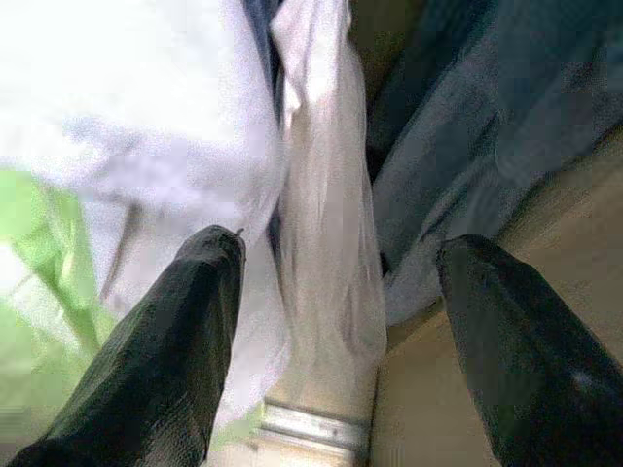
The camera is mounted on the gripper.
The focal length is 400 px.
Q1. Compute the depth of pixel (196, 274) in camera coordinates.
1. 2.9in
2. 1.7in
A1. 1. 2.9in

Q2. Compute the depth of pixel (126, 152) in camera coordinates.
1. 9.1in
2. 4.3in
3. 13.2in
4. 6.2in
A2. 2. 4.3in

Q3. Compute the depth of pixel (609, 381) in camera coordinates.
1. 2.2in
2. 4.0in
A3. 1. 2.2in

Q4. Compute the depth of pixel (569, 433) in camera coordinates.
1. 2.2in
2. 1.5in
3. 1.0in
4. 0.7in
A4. 1. 2.2in

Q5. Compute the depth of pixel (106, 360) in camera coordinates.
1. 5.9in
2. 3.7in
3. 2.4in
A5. 3. 2.4in

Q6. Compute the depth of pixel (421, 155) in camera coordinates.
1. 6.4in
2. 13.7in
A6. 2. 13.7in

